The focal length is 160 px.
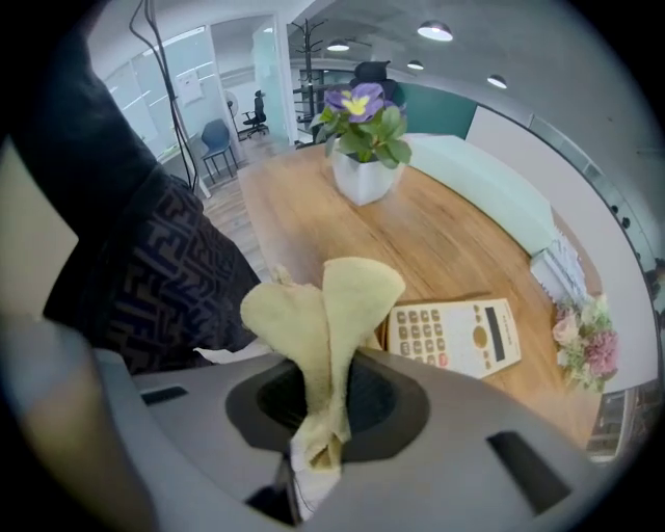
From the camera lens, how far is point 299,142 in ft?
7.372

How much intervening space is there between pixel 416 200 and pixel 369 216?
92 mm

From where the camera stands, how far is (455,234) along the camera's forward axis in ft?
0.601

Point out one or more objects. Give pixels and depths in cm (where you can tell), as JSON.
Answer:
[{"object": "calculator", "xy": [457, 336], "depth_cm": 11.6}, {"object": "cloth", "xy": [327, 308]}]

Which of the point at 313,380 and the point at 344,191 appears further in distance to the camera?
the point at 344,191

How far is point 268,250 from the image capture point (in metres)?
0.182

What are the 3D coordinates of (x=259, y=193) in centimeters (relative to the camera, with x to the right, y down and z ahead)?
(-13.1, -12.4, 24.9)

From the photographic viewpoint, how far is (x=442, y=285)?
0.147 meters

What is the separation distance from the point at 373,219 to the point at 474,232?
158 mm

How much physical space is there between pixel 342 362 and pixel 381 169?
21.6 centimetres

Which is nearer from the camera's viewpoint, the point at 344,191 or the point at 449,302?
the point at 449,302

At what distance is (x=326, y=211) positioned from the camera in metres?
0.212

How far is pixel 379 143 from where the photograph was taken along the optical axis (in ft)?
0.465

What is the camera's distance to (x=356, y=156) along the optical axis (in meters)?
0.180

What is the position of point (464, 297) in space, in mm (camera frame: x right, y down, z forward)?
(141, 37, 137)

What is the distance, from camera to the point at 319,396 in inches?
3.51

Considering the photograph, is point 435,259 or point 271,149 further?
point 271,149

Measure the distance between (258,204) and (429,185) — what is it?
0.999ft
